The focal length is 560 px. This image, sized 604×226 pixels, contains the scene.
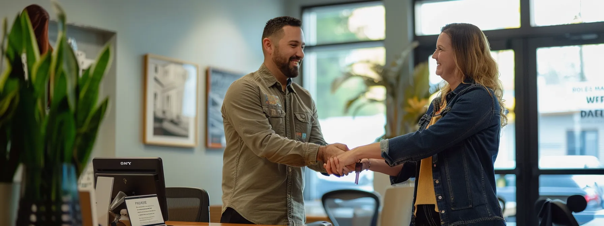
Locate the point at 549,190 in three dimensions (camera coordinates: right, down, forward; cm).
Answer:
(249, 78, 566)

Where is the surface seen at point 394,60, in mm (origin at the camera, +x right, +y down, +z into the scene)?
(996, -566, 6082)

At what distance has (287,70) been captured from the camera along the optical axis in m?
2.60

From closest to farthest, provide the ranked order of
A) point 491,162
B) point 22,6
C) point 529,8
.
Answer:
point 491,162, point 22,6, point 529,8

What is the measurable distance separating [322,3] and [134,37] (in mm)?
2894

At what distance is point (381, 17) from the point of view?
22.1ft

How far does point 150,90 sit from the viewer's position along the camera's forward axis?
486cm

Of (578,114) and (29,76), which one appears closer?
(29,76)

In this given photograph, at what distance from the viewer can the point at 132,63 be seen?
15.4ft

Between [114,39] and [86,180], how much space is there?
45.3 inches

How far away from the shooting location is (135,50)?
475 centimetres

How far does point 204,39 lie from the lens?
218 inches

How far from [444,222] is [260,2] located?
5.15m

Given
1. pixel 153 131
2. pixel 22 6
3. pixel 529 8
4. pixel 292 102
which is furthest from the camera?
pixel 529 8

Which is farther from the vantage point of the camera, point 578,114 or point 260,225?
point 578,114

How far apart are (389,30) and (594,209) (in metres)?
2.77

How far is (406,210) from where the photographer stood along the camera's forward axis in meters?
2.66

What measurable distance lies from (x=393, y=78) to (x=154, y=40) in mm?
2506

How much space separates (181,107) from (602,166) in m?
4.08

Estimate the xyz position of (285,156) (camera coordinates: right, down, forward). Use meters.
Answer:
(-0.07, 0.17, 2.27)

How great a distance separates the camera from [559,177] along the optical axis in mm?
5629

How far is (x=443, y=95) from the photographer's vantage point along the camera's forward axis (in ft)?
6.79

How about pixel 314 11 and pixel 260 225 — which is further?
pixel 314 11
